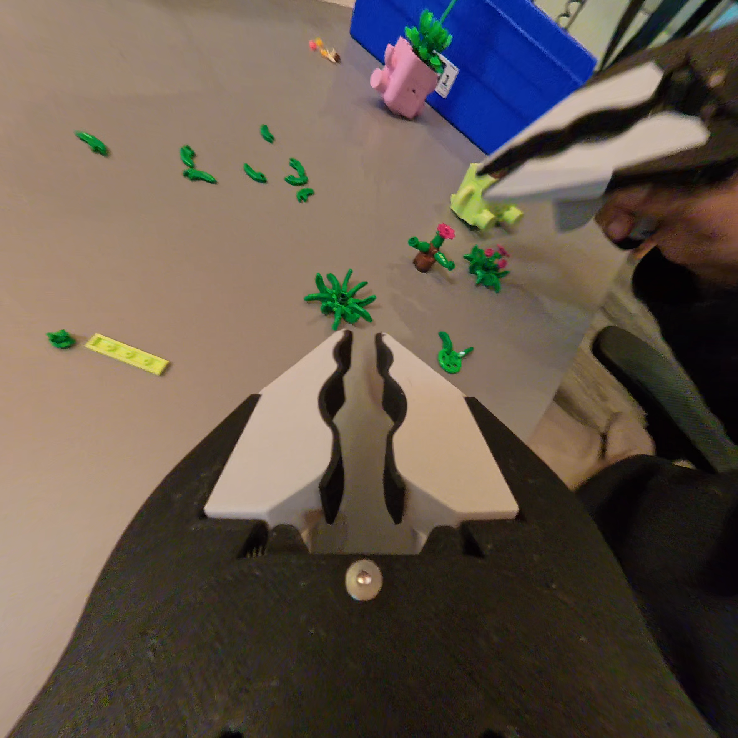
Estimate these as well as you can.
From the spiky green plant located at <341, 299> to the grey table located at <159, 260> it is 0.104 metres.
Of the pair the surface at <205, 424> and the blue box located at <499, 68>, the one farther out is the blue box located at <499, 68>.
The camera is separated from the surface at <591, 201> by 0.193 metres.
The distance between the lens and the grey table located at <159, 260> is 0.173 metres.
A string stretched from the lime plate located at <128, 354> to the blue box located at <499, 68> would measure 0.460 metres.
